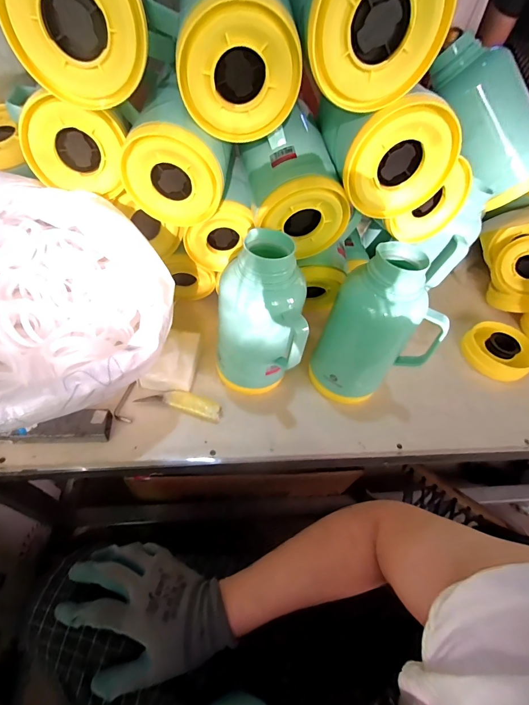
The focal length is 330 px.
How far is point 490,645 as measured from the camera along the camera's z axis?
0.572ft

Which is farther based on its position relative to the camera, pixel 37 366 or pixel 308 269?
pixel 308 269

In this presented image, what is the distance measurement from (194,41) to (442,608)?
0.516 meters

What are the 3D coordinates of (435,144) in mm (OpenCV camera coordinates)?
(201, -245, 414)

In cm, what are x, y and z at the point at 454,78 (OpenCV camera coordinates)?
(31.9, -46.2, 59.7)

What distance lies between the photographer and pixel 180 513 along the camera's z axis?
85.6cm

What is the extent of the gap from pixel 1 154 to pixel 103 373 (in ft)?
1.285

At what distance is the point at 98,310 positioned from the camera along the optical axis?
0.462m

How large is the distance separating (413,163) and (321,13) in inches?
7.73

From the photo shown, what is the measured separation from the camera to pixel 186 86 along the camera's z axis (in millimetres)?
367

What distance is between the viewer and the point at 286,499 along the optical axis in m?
0.923

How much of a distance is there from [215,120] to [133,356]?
0.300 meters

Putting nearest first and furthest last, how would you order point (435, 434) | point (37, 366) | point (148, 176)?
point (37, 366) → point (148, 176) → point (435, 434)

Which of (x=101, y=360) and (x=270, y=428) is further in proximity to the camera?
(x=270, y=428)

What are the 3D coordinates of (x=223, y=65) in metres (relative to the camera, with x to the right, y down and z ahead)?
(-0.045, -0.305, 0.362)

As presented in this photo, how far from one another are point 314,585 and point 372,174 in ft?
1.615

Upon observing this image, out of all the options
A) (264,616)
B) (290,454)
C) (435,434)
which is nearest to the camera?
(264,616)

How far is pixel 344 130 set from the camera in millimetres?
449

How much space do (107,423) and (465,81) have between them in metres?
0.831

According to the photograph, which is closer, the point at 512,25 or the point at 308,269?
the point at 308,269

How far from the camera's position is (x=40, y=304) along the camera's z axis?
1.379 feet

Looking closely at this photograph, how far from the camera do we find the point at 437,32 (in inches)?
13.65

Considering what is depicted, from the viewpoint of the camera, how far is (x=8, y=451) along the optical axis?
481 mm
